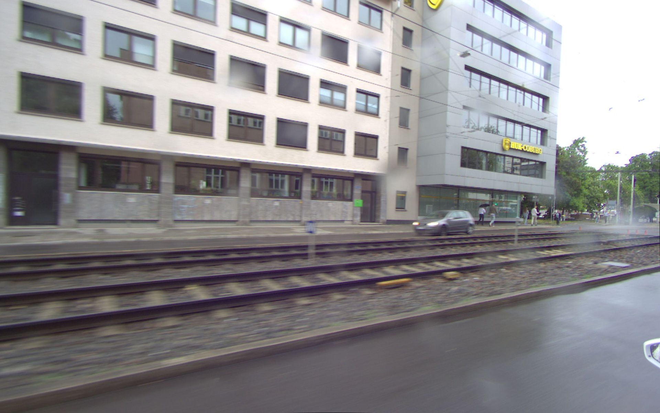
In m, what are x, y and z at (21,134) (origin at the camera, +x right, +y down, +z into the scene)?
(-13.64, -3.13, 14.86)

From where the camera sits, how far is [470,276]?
7.50 metres

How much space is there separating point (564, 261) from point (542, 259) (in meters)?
0.91

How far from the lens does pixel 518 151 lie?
3044cm

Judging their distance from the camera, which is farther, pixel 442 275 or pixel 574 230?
pixel 574 230

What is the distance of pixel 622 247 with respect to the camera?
14.0m

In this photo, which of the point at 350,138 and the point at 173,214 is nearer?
the point at 173,214

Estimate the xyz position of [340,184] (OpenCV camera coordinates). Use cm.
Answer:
(54, -164, 2396)

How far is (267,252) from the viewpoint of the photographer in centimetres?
1019

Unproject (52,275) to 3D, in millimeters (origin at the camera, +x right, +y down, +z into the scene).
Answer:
(-5287, 1204, 6382)

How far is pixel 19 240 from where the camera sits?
39.5ft

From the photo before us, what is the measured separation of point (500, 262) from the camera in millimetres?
9027

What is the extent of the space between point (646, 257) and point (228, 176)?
19.3 metres

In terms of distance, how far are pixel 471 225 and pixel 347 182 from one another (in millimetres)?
9074

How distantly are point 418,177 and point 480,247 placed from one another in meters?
15.4

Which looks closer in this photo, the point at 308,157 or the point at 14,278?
the point at 14,278

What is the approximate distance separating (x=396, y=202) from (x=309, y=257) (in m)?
19.6

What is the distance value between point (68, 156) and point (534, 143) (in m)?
35.4

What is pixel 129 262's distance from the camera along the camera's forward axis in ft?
23.3

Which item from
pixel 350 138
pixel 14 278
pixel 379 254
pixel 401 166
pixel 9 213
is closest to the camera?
pixel 14 278

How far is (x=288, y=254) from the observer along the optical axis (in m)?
9.20

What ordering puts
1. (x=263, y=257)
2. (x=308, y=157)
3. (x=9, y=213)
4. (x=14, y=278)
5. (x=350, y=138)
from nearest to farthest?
(x=14, y=278) → (x=263, y=257) → (x=9, y=213) → (x=308, y=157) → (x=350, y=138)

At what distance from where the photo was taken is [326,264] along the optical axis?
7.74 meters
